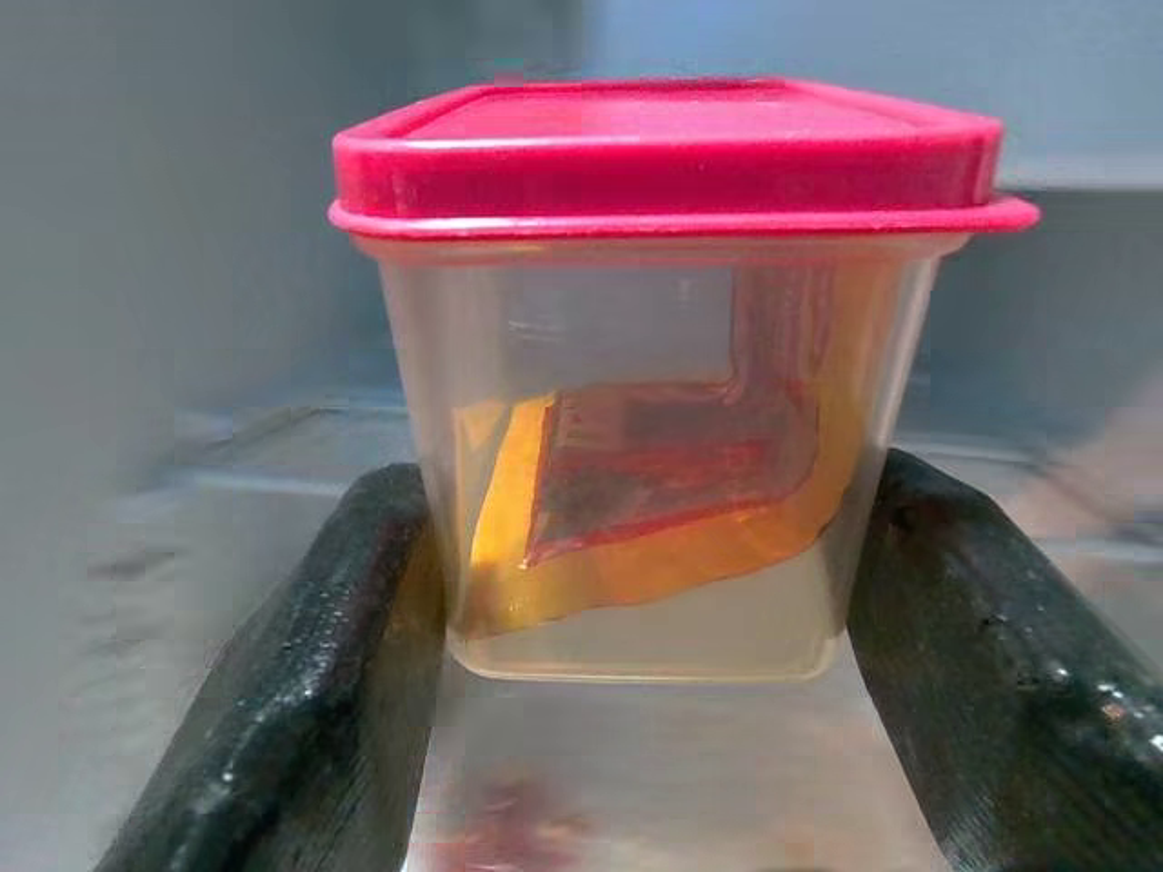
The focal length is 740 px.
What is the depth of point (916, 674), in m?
0.07
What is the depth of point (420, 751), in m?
0.08
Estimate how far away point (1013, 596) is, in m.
0.06
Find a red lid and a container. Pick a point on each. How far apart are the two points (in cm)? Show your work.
Red lid: pixel (765, 155), depth ≈ 5.8 cm
Container: pixel (716, 208), depth ≈ 6.0 cm
Gap across the image ≈ 0.5 cm
Depth gap = 6.0 − 5.8 = 0.2 cm
Straight-line distance = √(gap across the image² + depth gap²) = √(0.5² + 0.2²) = 0.5 cm
